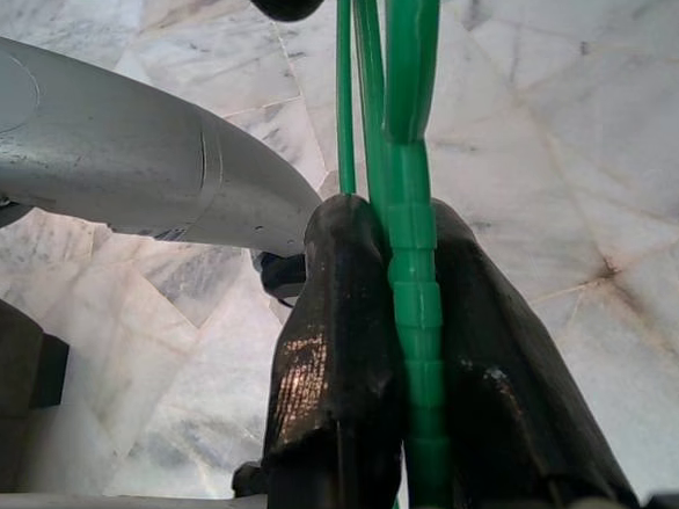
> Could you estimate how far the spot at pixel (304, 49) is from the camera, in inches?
Around 39.8 in.
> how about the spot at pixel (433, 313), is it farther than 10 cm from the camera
No
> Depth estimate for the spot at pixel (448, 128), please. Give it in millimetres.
Depth: 916 mm.
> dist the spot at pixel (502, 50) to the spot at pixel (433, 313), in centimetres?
Roughly 103.8 cm in a straight line.
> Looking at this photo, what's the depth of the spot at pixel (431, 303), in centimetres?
Roughly 6.1 cm.
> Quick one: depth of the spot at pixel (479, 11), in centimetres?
100.9 cm from the camera.
